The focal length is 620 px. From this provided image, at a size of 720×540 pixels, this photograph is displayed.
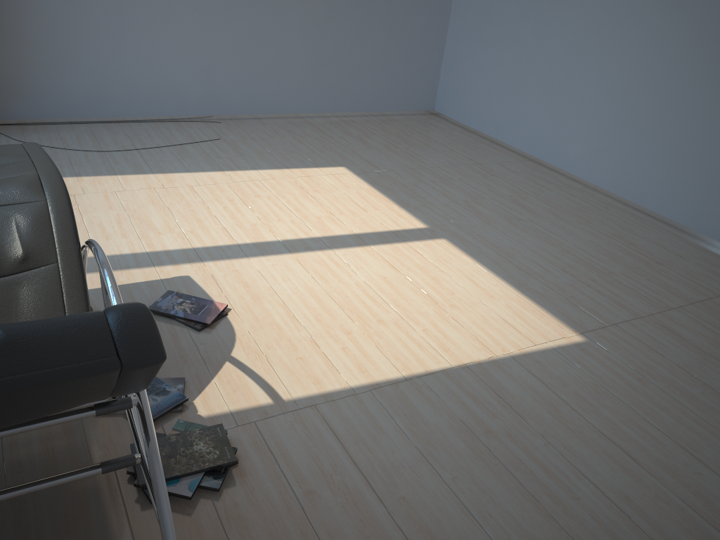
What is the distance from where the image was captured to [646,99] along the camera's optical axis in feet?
15.5

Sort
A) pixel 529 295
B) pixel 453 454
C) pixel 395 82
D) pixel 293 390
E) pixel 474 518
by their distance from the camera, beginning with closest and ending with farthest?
pixel 474 518, pixel 453 454, pixel 293 390, pixel 529 295, pixel 395 82

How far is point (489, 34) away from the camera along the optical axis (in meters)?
6.09

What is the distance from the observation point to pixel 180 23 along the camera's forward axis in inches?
209

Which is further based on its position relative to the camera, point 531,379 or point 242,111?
point 242,111

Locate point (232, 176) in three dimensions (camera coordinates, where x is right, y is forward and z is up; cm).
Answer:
(-94, 457, 69)

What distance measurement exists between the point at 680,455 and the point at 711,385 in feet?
2.02

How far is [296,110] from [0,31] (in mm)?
2566

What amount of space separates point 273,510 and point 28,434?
2.95 feet

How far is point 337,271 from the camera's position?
136 inches

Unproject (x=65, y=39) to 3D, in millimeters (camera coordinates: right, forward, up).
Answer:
(-2337, 4941, 1825)

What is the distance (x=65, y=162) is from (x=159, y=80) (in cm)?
137

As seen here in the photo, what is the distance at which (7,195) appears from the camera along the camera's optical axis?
2.23 m

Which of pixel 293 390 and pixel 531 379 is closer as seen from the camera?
pixel 293 390

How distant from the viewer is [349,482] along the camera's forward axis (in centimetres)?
211

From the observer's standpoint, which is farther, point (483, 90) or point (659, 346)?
point (483, 90)

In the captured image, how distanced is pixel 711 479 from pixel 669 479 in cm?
17

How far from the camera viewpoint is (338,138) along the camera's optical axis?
18.9ft

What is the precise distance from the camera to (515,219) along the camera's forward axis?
4444 millimetres

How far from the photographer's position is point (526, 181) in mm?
5259

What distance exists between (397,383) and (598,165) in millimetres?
3427

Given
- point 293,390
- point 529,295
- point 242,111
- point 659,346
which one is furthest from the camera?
point 242,111

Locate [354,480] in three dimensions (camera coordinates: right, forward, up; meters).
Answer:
(-0.02, 2.12, -0.72)
